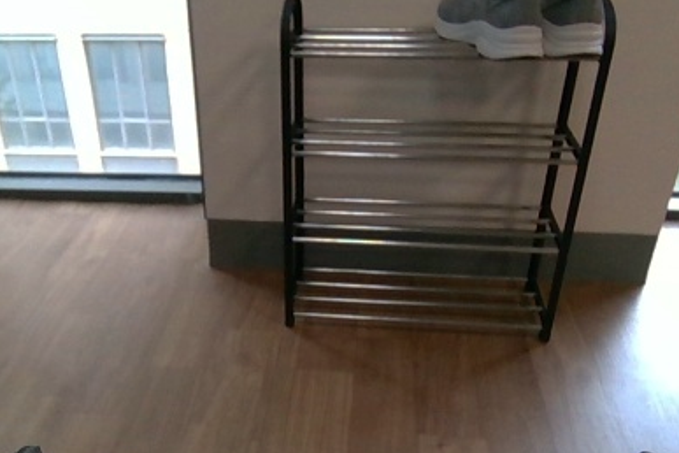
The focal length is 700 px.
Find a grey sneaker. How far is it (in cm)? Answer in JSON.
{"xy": [495, 11], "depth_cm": 92.3}
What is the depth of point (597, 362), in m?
1.199
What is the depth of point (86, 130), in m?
1.920
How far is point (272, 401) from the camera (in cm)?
110.6
